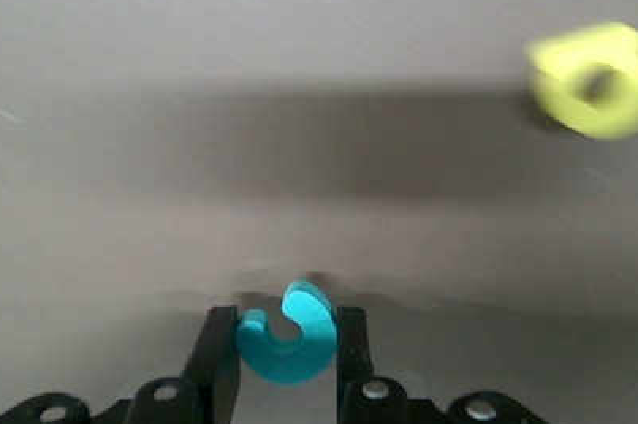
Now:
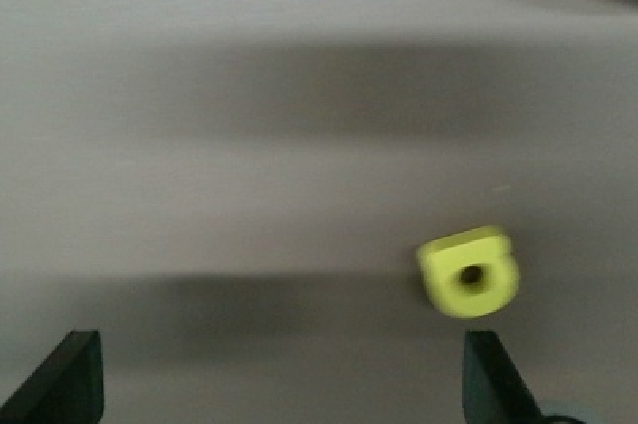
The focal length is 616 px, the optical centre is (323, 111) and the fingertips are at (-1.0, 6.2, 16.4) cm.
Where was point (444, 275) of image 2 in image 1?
[562, 83]
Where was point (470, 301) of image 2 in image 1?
[604, 119]
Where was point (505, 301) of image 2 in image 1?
out of view
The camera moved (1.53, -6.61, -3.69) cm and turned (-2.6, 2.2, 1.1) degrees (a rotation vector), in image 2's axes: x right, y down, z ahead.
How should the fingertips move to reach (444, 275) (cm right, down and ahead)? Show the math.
Match in image 1: (562, 83)
Lens distortion: small
Without the rotation = (562, 83) rotated by (2.6, -2.2, -1.1) degrees = (535, 51)
Shift in y = 51 - 275 = -224 px
Pixels from centre = 51 - 111 = -60 px
Depth = (focal length · move down - pixels from centre · move ahead) / shift = (616 · (-6.61) - (-60) · (-3.69)) / (-224) = (-4071.76 - 221.4) / (-224) = -4293.16 / (-224) = 19.2 cm
Right of the camera = (x - centre x) · depth / focal length = (444 - 323) · 19.2 / 616 = 3.8 cm
Down from the camera = (y - centre y) · depth / focal length = (275 - 111) · 19.2 / 616 = 5.1 cm
Offset = (right, down, depth) - fingertips = (3.8, 5.1, 19.2) - (-1.0, 6.2, 16.4) = (4.8, -1.1, 2.8) cm
Between the fingers? no
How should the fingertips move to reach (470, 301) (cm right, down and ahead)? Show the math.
Match in image 1: (604, 119)
Lens distortion: small
Without the rotation = (604, 119) rotated by (2.6, -2.2, -1.1) degrees = (576, 86)
Shift in y = 86 - 301 = -215 px
Pixels from centre = 86 - 111 = -25 px
Depth = (focal length · move down - pixels from centre · move ahead) / shift = (616 · (-6.61) - (-25) · (-3.69)) / (-215) = (-4071.76 - 92.25) / (-215) = -4164.01 / (-215) = 19.4 cm
Right of the camera = (x - centre x) · depth / focal length = (470 - 323) · 19.4 / 616 = 4.6 cm
Down from the camera = (y - centre y) · depth / focal length = (301 - 111) · 19.4 / 616 = 6.0 cm
Offset = (right, down, depth) - fingertips = (4.6, 6.0, 19.4) - (-1.0, 6.2, 16.4) = (5.6, -0.2, 3.0) cm
Between the fingers? no
